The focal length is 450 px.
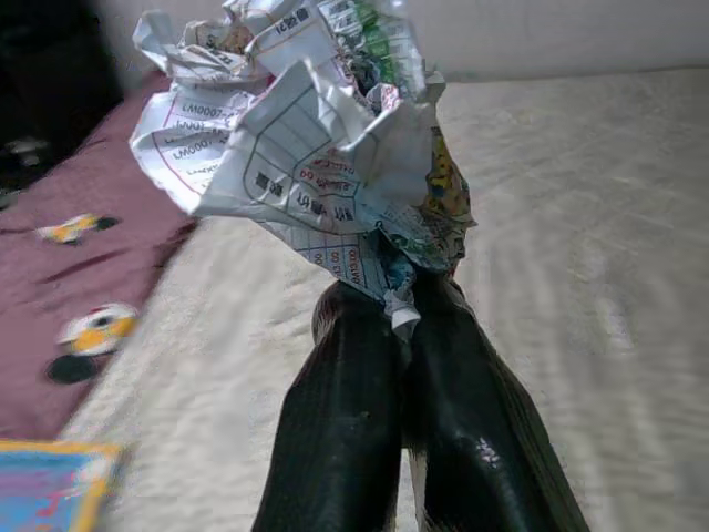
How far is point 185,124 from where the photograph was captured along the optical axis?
0.075 metres

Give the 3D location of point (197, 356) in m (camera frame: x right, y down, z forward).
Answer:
(-0.198, 0.118, 0.574)

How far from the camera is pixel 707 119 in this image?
0.895m

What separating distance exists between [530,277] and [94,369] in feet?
1.893

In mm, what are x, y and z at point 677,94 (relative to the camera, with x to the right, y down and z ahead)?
(714, -373, 987)

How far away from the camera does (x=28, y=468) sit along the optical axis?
45.8 centimetres

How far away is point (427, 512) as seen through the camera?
66 mm

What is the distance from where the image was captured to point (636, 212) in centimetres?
69.7

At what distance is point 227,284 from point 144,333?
13.1 cm

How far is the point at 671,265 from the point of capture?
59.6 centimetres

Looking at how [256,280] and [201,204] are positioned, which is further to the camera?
[256,280]

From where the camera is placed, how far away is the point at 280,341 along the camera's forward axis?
573 mm

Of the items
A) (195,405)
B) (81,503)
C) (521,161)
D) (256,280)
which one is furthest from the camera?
(521,161)

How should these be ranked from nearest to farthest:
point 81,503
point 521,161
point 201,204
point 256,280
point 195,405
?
point 201,204 → point 81,503 → point 195,405 → point 256,280 → point 521,161

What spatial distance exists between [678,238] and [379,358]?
2.408 ft

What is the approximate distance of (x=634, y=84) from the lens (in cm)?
105.8

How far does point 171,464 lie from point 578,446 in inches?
15.89

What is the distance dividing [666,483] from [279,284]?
49.3 cm

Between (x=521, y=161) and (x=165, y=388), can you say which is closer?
(x=165, y=388)

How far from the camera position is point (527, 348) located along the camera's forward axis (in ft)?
1.698

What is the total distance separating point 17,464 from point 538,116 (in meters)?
1.059

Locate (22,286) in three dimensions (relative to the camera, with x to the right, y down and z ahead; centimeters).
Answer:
(-51.4, 3.5, 69.9)

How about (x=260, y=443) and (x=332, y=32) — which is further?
(x=260, y=443)
